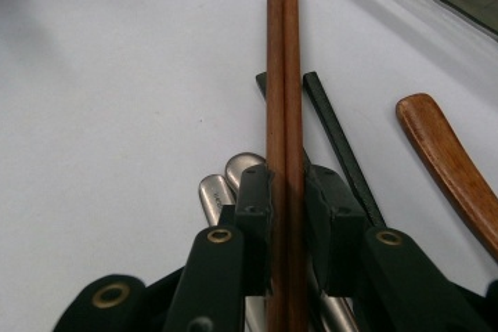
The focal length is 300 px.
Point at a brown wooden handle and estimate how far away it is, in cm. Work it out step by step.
Position in the image: (429, 132)
Edge pixels: (455, 208), (487, 186)
Size in the image = sqrt((487 - 455)^2 + (208 - 186)^2) = 39 px
Actual size ≈ 1.4 cm
Distance = focal length * actual size / size in the image = 300 * 1.4 / 39 = 10.8 cm
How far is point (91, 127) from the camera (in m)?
0.142
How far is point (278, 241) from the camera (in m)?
0.086
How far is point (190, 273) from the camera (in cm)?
5.4
